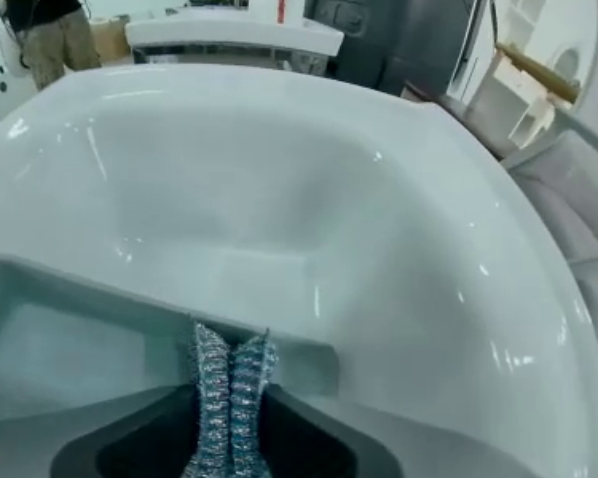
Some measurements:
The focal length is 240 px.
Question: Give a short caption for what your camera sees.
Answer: Gripper over a glossy white basin

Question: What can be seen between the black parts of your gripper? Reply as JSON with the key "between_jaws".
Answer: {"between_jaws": "two shiny, ridged, silvery-blue strips side by side"}

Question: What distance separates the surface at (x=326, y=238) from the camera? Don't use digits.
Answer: twenty centimetres

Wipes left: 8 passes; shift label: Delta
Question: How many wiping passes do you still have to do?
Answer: 8 passes

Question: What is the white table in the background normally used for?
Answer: Putting things on

